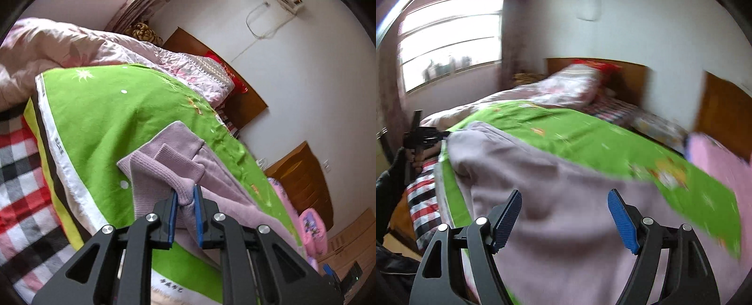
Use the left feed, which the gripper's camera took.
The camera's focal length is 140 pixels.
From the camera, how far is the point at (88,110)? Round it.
Approximately 6 in.
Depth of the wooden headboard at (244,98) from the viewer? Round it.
I'd say 56 in.
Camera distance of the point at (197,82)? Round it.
Close to 41 in.
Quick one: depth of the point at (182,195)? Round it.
4 in from the camera.
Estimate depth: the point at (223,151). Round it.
I'd say 13 in.
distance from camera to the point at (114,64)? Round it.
It's 14 in away.
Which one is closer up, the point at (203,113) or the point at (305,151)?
The point at (203,113) is closest.
